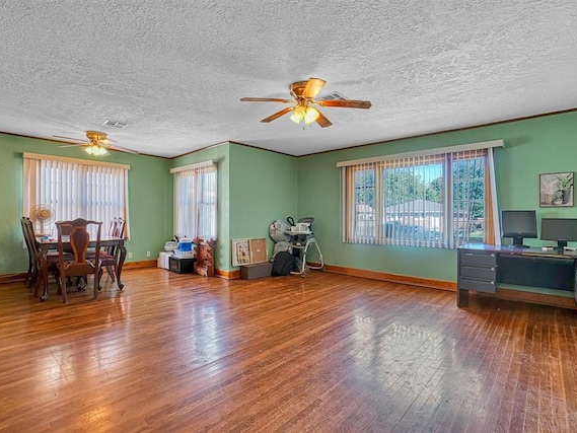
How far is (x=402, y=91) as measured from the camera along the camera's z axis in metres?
3.38

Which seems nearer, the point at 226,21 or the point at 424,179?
the point at 226,21

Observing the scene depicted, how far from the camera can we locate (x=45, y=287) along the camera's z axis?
396 cm

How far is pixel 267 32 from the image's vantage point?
7.32 feet

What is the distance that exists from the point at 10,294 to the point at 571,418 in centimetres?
617

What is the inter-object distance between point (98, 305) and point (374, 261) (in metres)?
4.54

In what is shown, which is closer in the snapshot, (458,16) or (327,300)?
(458,16)

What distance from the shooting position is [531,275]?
13.6 feet

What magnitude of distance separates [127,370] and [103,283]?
3.45 meters

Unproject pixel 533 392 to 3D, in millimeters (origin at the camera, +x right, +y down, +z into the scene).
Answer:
(1643, 1183, 2055)

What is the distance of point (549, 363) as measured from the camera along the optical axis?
2470 mm

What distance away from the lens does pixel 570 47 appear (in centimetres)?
248

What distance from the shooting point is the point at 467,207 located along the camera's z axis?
186 inches

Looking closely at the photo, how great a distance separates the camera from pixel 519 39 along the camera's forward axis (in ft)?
7.78

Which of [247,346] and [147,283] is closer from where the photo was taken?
[247,346]

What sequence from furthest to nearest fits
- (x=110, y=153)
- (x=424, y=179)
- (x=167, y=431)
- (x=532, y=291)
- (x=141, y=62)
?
(x=110, y=153) → (x=424, y=179) → (x=532, y=291) → (x=141, y=62) → (x=167, y=431)

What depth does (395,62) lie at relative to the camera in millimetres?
2720

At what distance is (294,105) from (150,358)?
289 centimetres

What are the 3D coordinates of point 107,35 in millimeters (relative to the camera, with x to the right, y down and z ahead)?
(-1371, -1369, 2253)

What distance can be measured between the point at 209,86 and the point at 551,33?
2941 mm

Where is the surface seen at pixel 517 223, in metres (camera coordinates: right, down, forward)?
(3.10, 0.10, 4.15)

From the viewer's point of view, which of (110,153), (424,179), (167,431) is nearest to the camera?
(167,431)

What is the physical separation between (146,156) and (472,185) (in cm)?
650
